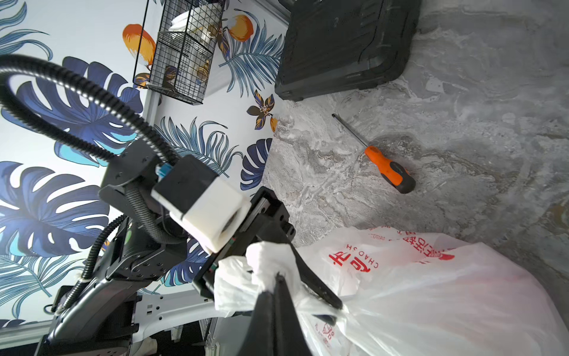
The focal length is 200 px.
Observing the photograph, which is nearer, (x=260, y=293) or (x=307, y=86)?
(x=260, y=293)

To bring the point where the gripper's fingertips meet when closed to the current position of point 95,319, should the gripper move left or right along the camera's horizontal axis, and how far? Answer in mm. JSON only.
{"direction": "left", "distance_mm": 256}

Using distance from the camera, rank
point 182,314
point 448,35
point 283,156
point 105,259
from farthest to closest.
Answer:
point 283,156
point 182,314
point 448,35
point 105,259

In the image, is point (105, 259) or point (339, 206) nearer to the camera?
point (105, 259)

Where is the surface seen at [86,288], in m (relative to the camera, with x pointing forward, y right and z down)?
(0.256, -0.243, 0.137)

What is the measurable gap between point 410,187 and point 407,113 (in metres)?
0.131

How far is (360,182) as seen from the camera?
1.360 feet

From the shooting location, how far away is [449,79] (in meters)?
0.318

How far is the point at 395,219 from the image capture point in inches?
13.72

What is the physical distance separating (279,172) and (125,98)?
1.554 feet

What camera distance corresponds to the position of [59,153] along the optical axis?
497 mm

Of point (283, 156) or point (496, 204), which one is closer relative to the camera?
point (496, 204)

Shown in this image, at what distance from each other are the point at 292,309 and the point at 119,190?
0.197 metres

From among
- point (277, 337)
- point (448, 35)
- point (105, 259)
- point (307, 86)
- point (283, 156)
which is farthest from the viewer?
point (283, 156)

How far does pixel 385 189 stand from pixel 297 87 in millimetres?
327

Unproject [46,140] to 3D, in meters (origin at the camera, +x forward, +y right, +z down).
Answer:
(0.483, -0.555, -0.075)

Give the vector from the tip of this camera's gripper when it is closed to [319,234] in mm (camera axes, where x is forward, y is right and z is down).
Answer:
(387, 104, 85)

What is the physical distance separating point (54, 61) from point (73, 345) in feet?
1.796

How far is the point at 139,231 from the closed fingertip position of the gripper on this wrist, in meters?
0.216

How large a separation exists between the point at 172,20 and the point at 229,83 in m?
0.215

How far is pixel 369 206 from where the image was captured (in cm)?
39.1

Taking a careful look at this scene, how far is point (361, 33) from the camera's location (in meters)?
0.380

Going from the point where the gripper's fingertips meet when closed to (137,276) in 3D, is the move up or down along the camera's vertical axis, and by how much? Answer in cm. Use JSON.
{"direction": "down", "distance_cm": 6.9}

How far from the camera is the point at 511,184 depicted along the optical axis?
9.79 inches

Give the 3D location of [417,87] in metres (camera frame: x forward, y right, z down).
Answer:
(0.355, 0.253, -0.144)

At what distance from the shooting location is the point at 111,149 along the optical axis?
54.8 cm

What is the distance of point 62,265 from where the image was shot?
547mm
